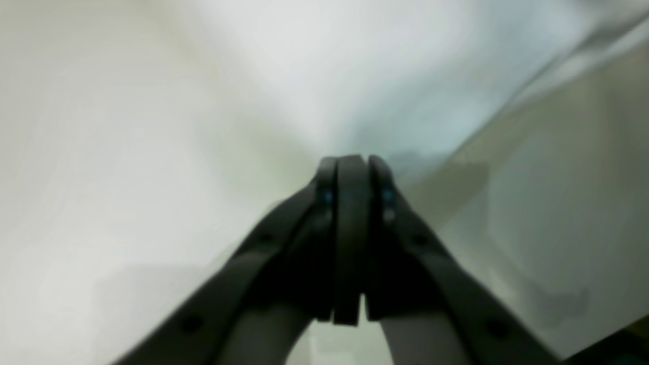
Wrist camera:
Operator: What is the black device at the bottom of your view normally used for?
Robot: It is used for gripping and picking up objects.
Operator: How much distance separates the camera from the surface at (362, 28)?
Robot: about 18.2 cm
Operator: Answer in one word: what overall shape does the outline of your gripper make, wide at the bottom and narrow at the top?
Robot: Triangle
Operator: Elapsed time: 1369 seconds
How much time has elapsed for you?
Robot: 1369 seconds
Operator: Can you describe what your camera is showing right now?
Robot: My black gripper reaches up from the bottom of the view over a pale, smooth surface. A white, blurry item that looks like cloth lies beyond it, with soft shadows around it. A dark area shows in the bottom right corner.
